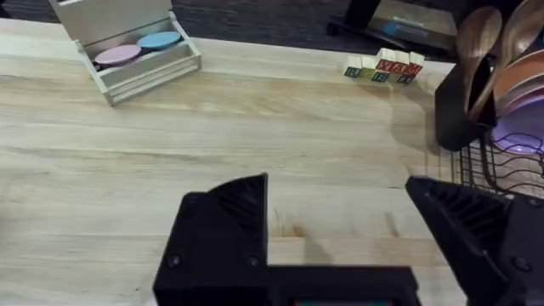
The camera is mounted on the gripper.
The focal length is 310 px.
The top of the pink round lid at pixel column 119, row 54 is 5 cm above the work surface.
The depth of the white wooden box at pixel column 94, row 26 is 55 cm.
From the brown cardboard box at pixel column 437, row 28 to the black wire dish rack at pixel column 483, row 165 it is 185 cm.
